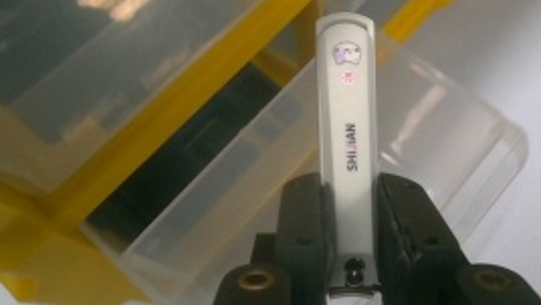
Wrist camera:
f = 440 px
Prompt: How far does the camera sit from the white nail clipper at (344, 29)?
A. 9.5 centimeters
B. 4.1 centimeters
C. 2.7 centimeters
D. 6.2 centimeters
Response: A

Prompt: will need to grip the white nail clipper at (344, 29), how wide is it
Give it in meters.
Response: 0.013 meters

